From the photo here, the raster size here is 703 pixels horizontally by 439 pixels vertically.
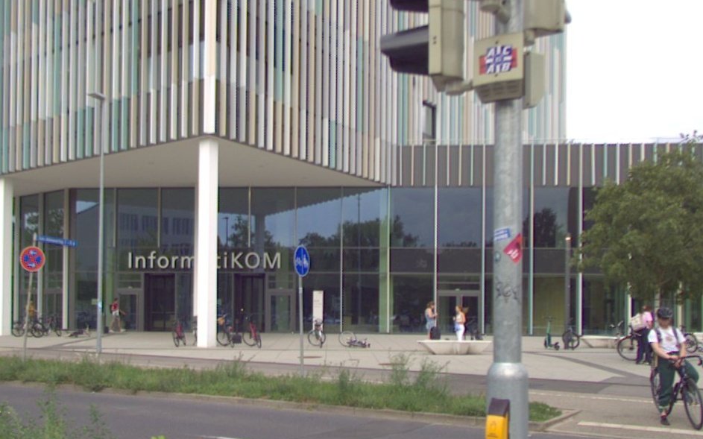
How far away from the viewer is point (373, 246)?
4060 cm

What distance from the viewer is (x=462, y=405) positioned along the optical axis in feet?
37.5

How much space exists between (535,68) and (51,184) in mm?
39282

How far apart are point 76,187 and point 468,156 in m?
21.3

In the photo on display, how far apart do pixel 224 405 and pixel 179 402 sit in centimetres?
107

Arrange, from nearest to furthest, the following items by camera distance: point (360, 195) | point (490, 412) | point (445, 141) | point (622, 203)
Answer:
point (490, 412) < point (622, 203) < point (360, 195) < point (445, 141)

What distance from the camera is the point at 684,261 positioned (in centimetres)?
2017

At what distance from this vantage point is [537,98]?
3.05 metres

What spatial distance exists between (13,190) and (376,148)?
20142mm

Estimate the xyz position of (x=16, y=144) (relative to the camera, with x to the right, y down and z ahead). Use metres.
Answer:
(-16.41, -3.61, 35.31)

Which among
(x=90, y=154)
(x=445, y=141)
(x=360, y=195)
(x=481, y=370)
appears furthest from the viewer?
(x=445, y=141)

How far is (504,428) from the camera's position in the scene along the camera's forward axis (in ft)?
33.9

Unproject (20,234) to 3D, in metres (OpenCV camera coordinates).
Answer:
(-19.85, 0.75, 42.90)

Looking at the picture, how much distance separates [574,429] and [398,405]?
269 centimetres

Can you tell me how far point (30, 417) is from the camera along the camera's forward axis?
34.2ft

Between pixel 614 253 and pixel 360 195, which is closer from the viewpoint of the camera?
pixel 614 253

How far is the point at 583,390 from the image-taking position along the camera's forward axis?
46.8 feet

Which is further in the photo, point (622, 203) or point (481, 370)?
point (622, 203)

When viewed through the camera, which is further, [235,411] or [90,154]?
[90,154]

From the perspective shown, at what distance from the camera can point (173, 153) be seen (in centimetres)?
3203

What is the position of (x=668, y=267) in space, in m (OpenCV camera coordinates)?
(8.42, 1.33, 21.12)

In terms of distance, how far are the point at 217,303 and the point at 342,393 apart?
17.3 meters

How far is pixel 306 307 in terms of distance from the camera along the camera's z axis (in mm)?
40089
